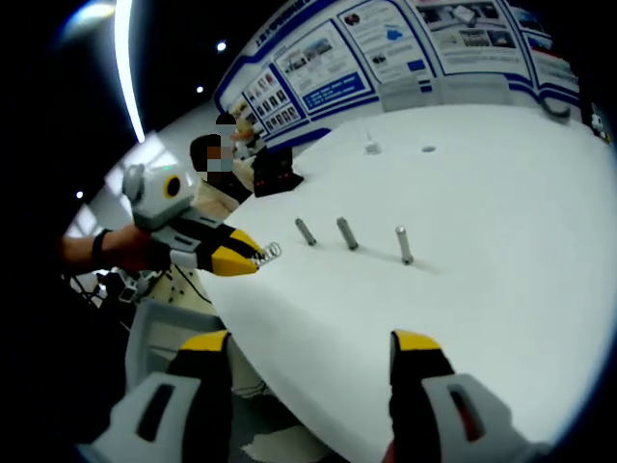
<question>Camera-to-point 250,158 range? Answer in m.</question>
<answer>2.19 meters</answer>
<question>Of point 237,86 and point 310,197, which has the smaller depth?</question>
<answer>Point 310,197</answer>
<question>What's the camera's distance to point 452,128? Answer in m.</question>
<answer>0.46 meters</answer>
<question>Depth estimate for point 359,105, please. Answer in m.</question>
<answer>2.05 meters</answer>
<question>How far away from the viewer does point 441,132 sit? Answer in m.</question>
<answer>0.47 meters</answer>
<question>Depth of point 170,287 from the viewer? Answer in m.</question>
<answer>2.69 meters</answer>
